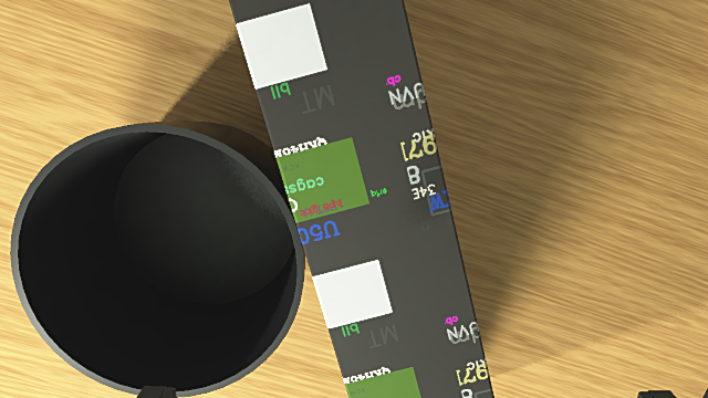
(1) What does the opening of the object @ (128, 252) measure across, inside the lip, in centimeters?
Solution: about 10.1 centimeters
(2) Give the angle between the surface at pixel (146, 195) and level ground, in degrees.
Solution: about 0 deg
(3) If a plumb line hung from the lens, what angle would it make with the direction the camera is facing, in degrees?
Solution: about 13 deg
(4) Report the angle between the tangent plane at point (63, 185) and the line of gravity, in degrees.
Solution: about 3 deg
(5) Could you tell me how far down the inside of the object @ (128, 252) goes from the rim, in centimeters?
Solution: about 7.1 centimeters
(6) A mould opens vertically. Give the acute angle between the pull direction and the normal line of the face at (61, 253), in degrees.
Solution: about 87 deg
